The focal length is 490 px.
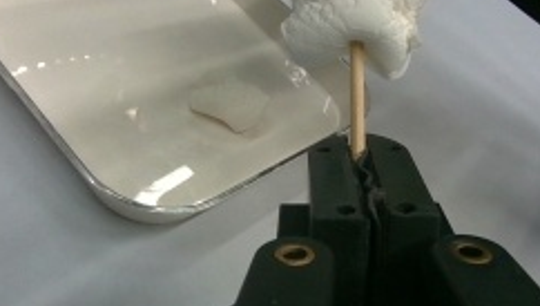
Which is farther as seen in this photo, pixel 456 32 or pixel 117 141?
pixel 456 32

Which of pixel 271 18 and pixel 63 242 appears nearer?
pixel 63 242

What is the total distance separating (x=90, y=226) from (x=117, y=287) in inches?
0.92

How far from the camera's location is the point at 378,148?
10.8 centimetres

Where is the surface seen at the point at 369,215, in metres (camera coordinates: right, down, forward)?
(0.018, 0.011, 0.085)

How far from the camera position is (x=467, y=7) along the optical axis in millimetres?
431

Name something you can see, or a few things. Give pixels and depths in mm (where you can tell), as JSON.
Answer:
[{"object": "wooden skewer", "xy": [353, 83]}, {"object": "tray", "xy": [103, 195], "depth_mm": 160}]

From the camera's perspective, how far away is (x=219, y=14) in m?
0.271

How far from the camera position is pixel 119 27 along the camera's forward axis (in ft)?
0.766

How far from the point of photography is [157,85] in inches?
8.60

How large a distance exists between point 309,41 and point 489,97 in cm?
23.7

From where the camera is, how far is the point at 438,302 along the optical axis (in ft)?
0.222

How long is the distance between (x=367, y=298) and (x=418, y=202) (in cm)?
1.9

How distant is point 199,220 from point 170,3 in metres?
0.133

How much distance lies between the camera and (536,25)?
0.479 metres

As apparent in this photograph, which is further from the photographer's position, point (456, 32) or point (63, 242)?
point (456, 32)

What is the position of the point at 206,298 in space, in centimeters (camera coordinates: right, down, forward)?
(-2.1, 4.9, 16.4)

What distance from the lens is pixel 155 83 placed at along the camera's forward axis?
218 millimetres
